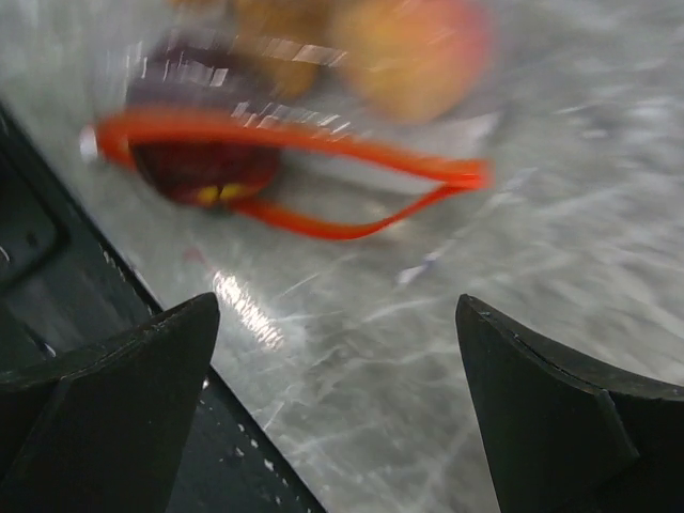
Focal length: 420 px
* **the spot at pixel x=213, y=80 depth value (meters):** 0.205
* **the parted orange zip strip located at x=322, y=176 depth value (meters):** 0.247
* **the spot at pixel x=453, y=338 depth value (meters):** 0.230
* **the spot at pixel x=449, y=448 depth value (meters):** 0.223
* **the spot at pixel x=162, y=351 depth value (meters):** 0.108
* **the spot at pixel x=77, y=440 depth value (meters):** 0.075
